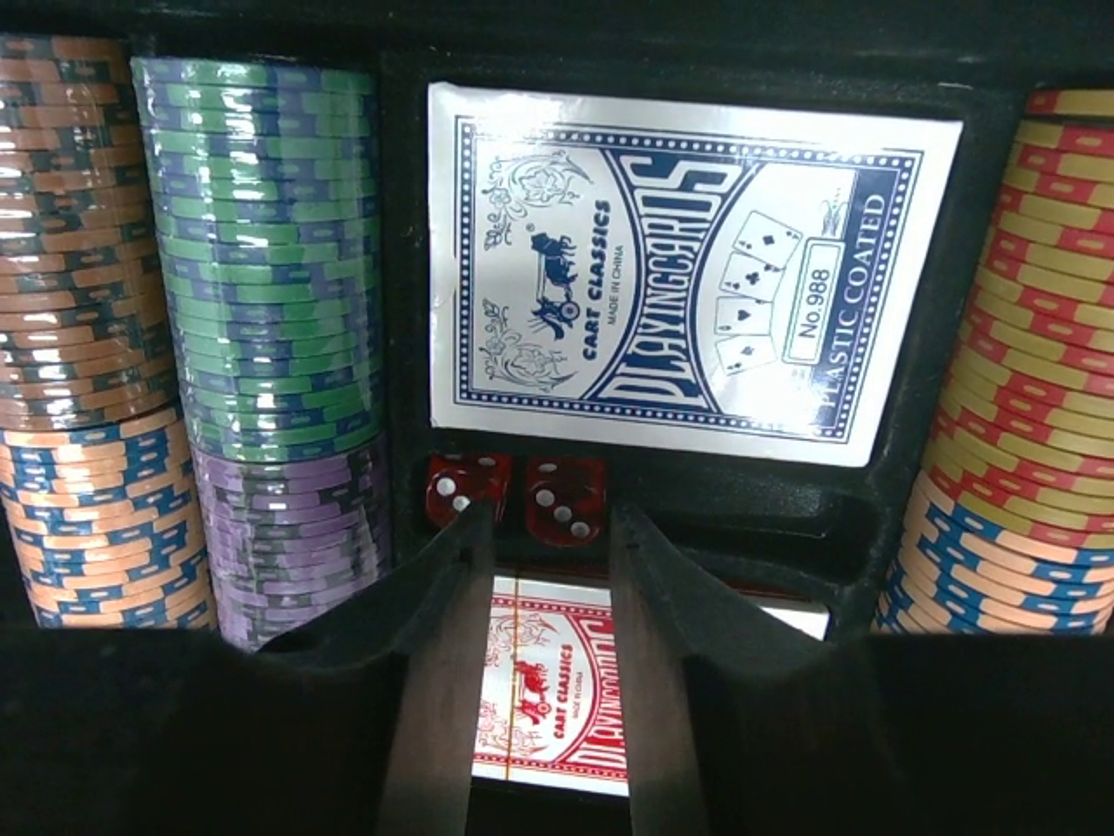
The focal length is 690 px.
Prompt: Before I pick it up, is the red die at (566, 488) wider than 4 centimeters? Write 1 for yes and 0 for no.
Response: 0

